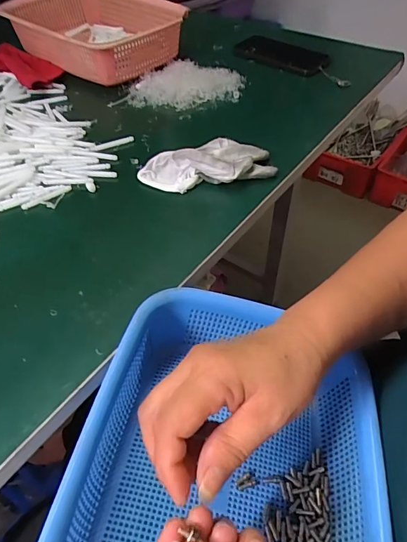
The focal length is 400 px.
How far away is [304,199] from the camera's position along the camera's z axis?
1.33 m

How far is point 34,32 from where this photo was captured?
611 mm

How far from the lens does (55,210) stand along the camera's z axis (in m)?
0.45

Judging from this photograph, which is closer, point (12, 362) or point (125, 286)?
point (12, 362)

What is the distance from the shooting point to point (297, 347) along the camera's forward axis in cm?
24.3

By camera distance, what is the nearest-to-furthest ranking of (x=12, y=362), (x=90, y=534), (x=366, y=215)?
1. (x=90, y=534)
2. (x=12, y=362)
3. (x=366, y=215)

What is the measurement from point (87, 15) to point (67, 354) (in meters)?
0.71

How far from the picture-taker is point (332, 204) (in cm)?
140.1

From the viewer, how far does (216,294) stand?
1.195 ft

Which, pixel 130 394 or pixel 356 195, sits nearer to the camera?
pixel 130 394

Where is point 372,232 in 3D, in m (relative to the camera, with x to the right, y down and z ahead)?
(0.624, -0.143, 1.467)

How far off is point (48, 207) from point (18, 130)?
16.6cm

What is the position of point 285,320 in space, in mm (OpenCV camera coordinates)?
(56, 33, 268)

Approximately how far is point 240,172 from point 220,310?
0.17 m

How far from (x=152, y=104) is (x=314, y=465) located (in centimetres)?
50.9

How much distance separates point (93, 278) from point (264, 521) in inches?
9.85

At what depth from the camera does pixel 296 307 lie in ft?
0.94

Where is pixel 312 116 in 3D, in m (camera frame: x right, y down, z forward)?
(0.160, -0.226, 0.584)

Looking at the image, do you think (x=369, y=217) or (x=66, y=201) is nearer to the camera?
(x=66, y=201)

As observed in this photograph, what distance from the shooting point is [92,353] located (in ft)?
1.07

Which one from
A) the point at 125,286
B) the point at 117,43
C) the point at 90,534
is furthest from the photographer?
the point at 117,43

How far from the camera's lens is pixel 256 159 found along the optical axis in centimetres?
47.4

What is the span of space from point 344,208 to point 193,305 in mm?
1196
